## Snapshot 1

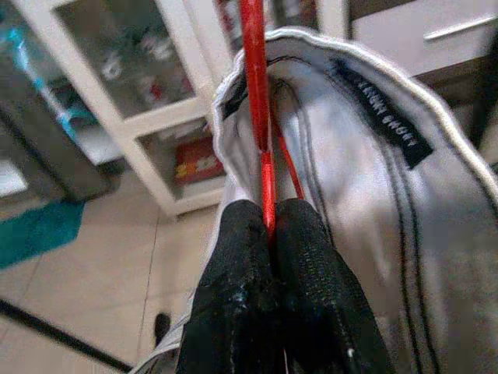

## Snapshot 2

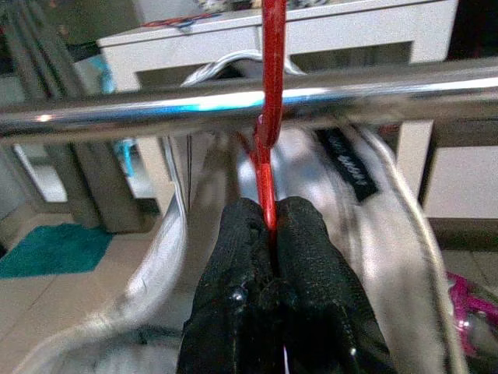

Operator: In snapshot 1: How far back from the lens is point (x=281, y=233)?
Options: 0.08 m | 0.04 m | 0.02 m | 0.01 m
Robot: 0.08 m
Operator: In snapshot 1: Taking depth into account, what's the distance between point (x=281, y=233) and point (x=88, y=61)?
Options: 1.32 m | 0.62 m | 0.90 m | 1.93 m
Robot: 0.90 m
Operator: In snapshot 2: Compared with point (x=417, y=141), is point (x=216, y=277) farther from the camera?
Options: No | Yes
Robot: No
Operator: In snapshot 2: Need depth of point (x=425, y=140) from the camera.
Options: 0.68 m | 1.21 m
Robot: 0.68 m
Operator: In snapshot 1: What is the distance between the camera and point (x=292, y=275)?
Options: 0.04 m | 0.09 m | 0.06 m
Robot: 0.06 m
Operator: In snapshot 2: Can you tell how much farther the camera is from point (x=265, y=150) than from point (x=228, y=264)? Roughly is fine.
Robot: 0.03 m.
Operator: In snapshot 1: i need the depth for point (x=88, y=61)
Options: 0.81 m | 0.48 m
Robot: 0.81 m
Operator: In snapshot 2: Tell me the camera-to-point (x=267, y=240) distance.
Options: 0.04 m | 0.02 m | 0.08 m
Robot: 0.08 m
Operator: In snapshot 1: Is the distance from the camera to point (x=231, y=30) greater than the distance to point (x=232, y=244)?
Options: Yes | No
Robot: Yes
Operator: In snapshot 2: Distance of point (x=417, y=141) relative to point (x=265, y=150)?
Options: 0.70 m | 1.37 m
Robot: 0.70 m
